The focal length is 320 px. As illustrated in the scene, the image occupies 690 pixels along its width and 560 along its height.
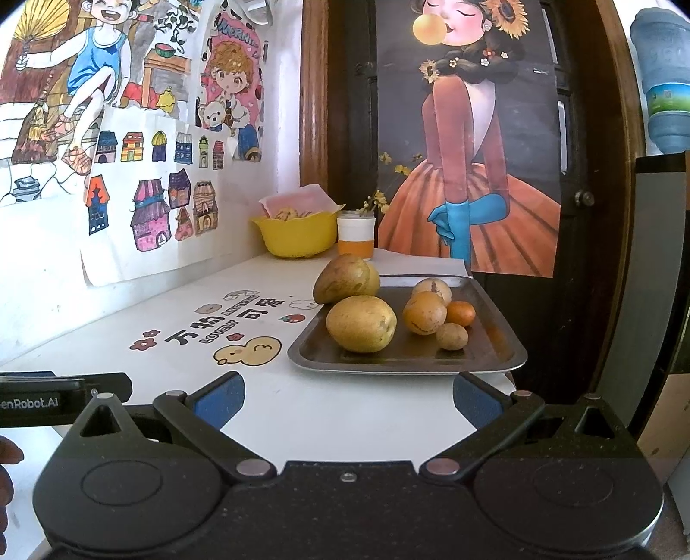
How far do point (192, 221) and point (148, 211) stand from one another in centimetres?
10.2

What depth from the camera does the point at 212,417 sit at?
95 millimetres

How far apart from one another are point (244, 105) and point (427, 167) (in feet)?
1.844

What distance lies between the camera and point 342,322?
0.279 metres

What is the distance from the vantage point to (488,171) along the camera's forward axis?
0.862 m

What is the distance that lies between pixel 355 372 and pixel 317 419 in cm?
5.3

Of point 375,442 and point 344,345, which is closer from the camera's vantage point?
point 375,442

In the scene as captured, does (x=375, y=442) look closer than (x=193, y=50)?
Yes

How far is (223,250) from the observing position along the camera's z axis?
0.630m

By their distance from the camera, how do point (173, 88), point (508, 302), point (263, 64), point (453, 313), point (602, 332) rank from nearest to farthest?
1. point (453, 313)
2. point (173, 88)
3. point (263, 64)
4. point (602, 332)
5. point (508, 302)

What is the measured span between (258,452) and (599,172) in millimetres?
1103

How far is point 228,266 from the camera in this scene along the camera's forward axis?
652 mm

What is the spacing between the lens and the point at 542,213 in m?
0.851

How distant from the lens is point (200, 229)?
0.541 m

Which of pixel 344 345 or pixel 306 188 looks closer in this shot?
pixel 344 345

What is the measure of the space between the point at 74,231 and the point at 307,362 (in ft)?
1.147

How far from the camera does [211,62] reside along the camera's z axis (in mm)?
474

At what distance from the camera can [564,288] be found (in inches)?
35.25

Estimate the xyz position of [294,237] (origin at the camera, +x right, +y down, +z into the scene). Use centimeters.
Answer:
(-11.3, -12.7, 66.5)

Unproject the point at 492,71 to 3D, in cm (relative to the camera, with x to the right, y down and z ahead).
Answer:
(45.2, -70.9, 75.4)

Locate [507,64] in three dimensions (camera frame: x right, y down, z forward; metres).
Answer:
(0.506, -0.738, 0.730)

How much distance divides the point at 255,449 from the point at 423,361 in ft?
0.514

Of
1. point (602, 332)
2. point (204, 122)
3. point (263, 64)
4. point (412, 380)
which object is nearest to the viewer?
point (412, 380)
